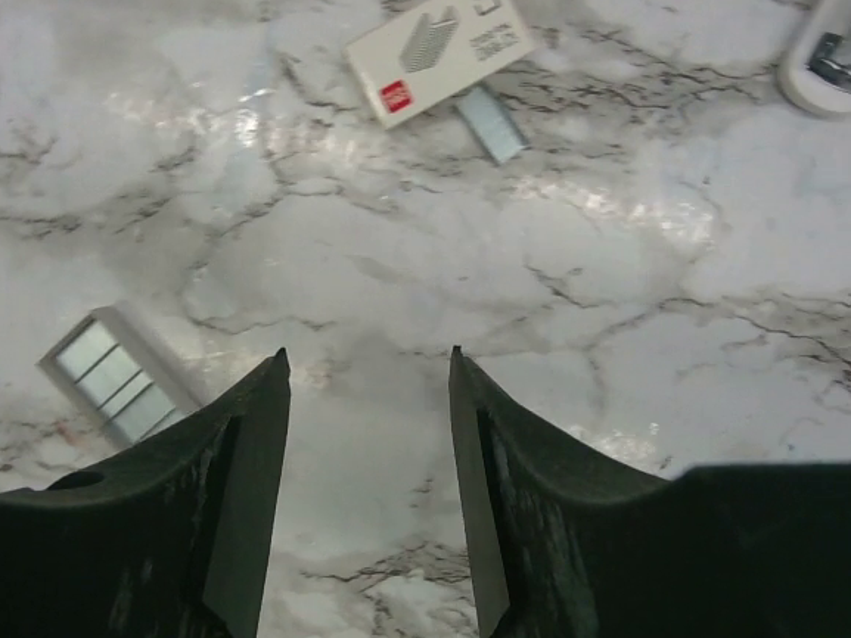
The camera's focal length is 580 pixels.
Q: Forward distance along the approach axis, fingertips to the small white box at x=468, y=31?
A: 0.101 meters.
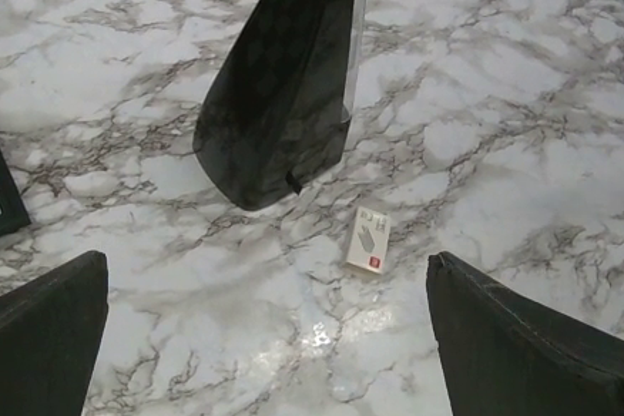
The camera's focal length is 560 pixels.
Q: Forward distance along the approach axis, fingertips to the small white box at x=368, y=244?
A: 0.178 meters.
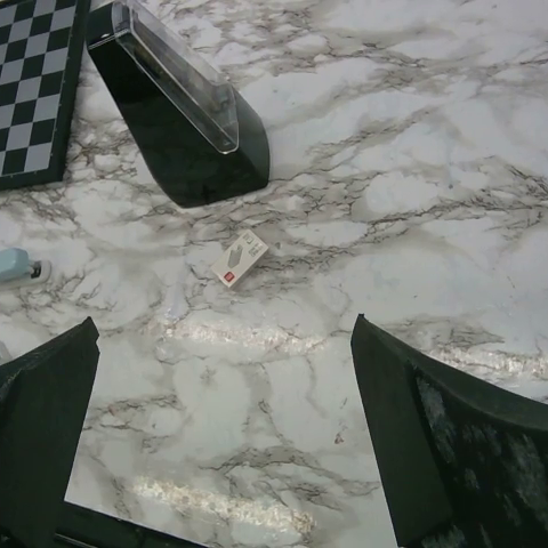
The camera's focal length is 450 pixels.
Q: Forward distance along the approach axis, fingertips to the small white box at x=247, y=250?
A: 0.215 meters.
